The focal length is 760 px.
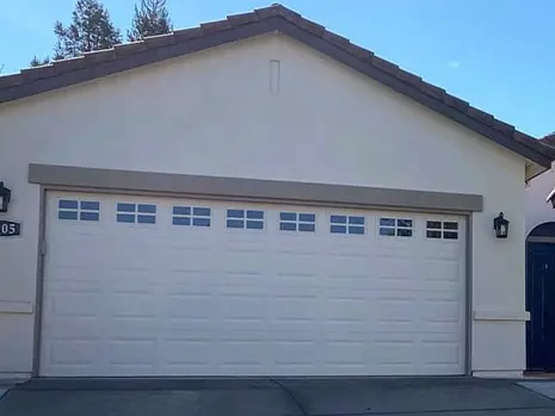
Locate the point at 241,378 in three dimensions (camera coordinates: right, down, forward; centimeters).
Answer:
(-47, 222, 996)

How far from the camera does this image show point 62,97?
9.67 m

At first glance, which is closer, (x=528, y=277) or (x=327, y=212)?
(x=327, y=212)

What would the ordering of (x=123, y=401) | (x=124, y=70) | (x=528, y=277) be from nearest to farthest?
1. (x=123, y=401)
2. (x=124, y=70)
3. (x=528, y=277)

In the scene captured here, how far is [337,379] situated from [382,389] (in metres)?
0.86

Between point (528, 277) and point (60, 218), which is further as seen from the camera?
point (528, 277)

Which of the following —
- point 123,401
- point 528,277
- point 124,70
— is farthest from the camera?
point 528,277

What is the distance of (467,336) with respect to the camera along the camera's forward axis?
1077cm

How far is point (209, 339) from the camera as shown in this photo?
392 inches

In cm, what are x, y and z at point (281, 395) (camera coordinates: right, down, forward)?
(4, 216, 880)

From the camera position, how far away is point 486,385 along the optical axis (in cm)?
990

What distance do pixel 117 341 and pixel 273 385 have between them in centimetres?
206

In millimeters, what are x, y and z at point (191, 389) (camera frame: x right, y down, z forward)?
(-1018, 2149, 9048)

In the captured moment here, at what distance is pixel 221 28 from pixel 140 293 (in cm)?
366

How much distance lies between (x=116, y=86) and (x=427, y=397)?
18.0 ft

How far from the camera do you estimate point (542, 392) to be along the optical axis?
9.55 meters

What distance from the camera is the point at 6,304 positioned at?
9.25 metres

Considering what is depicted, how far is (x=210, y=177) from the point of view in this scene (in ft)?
32.8

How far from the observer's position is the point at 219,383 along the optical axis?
955cm

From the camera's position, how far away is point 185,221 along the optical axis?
10.0 meters

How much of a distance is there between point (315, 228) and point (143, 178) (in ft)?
8.00

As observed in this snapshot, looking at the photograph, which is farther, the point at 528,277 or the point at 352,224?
the point at 528,277

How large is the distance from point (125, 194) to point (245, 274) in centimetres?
188
